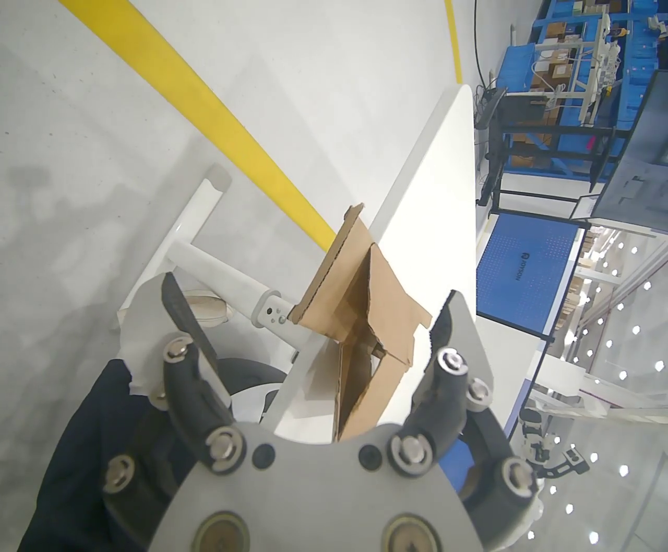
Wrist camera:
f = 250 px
Is the spot at pixel (421, 420) farther from the camera than the spot at pixel (192, 41), or is it the other way around?
[a] the spot at pixel (192, 41)
[b] the spot at pixel (421, 420)
=> [a] the spot at pixel (192, 41)
Estimate the camera's range to the spot at pixel (195, 25).
[a] 24.1 cm
[b] 52.7 cm
[c] 35.6 cm
=> [b] 52.7 cm
Compared with the spot at pixel (400, 32), is the spot at pixel (165, 324) farther from the camera?
[a] No
[b] Yes
=> [a] No
Quick one: depth of the spot at pixel (197, 386)?
[a] 10.7 cm
[b] 7.5 cm
=> [b] 7.5 cm
Work out how far the spot at pixel (480, 404) is from the camera's viewpoint.
[a] 2.0 cm
[b] 1.0 cm
[c] 7.8 cm
[d] 3.9 cm
=> [c] 7.8 cm
The spot at pixel (197, 386) and the spot at pixel (400, 32): distance?
[a] 151.3 cm
[b] 318.3 cm
[c] 219.4 cm
=> [a] 151.3 cm
